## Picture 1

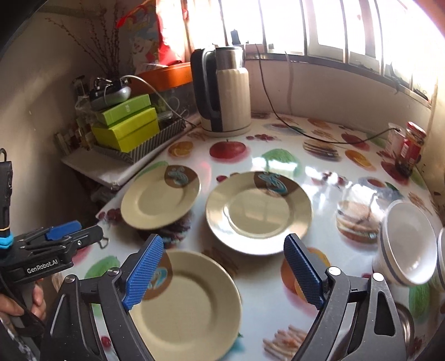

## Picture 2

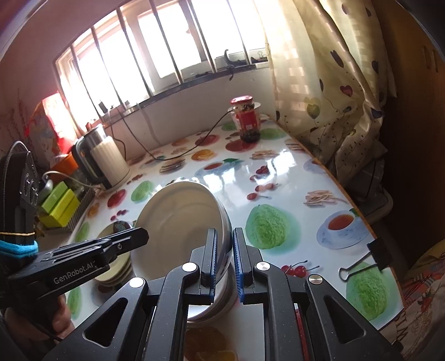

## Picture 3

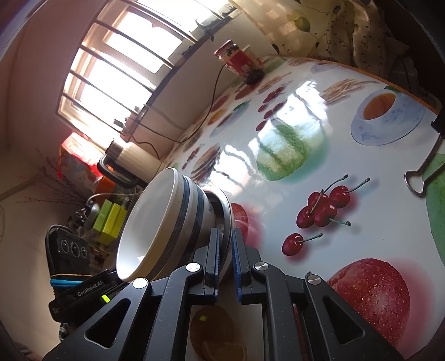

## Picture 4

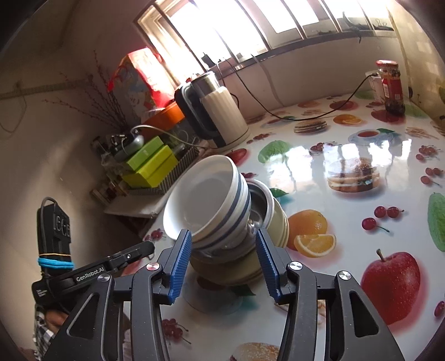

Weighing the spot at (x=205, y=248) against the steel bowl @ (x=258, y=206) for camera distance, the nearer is the spot at (x=205, y=248).
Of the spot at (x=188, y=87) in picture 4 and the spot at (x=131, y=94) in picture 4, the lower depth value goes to the spot at (x=188, y=87) in picture 4.
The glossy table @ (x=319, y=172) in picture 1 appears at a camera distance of 29cm.
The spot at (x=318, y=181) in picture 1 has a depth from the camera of 27cm.
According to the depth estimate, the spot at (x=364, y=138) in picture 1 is 38cm from the camera.
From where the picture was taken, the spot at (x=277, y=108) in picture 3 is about 23cm away.
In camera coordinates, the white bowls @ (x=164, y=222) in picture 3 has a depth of 10cm.
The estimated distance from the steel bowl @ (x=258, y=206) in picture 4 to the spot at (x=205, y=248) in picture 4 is 9cm.
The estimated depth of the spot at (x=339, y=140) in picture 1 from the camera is 38cm.
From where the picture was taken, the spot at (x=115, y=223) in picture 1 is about 26cm away.
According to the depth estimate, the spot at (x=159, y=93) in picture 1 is 47cm from the camera.
